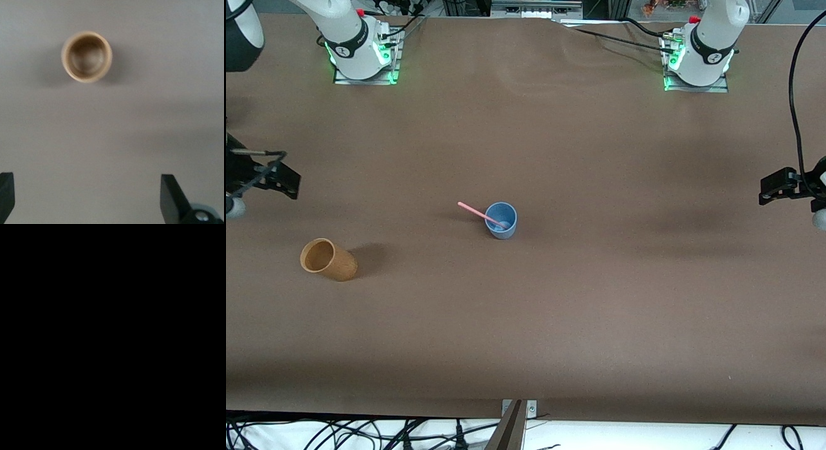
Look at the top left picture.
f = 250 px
how far do the fingers have to go forward to get to the orange-brown cup at x=86, y=56
Give it in cm. Format: JSON -> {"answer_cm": 37.3}
What lateral correction lines the TCP up with the orange-brown cup at x=86, y=56, in cm? Format: JSON Positive means left. -> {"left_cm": 2.8}
Compute the up-down displacement of the orange-brown cup at x=86, y=56 from the gripper's pointing axis in the gripper frame. Give it in cm. Format: JSON Count up as positive. -> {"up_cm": 8.6}
